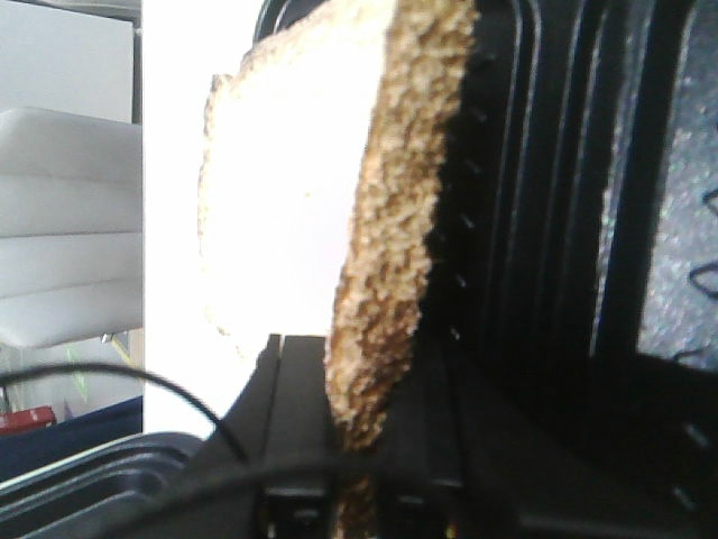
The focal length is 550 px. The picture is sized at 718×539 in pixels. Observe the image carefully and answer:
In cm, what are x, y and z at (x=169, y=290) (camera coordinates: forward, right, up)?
(44.8, -15.4, -3.7)

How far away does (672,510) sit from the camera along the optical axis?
9.6cm

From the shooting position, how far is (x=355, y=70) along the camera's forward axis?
114 millimetres

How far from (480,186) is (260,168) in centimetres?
5.8

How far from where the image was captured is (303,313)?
5.33 inches

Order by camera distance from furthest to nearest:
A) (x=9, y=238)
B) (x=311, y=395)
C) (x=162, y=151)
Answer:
(x=9, y=238)
(x=162, y=151)
(x=311, y=395)

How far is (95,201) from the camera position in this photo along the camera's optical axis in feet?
4.17

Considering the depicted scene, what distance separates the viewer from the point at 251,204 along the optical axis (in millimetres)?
150

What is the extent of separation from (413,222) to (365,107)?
36mm

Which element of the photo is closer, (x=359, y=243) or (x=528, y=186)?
(x=359, y=243)

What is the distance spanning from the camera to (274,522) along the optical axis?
0.08 metres

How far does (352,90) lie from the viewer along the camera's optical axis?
0.12 meters

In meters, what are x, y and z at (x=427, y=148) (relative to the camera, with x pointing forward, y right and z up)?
(0.084, 0.010, 0.015)

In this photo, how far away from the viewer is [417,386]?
9.6 centimetres

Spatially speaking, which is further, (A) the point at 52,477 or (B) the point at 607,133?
(A) the point at 52,477

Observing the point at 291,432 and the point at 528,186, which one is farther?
the point at 528,186

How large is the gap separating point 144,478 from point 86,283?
1189 mm

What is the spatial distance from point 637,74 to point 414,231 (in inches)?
1.84

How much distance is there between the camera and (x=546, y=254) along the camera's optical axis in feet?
0.35

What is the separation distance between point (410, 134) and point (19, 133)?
1.27m

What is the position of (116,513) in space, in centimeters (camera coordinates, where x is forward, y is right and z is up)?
(16.8, -7.4, -8.2)

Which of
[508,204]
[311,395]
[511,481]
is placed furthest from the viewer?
[508,204]

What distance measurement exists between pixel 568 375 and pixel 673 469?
0.90 inches
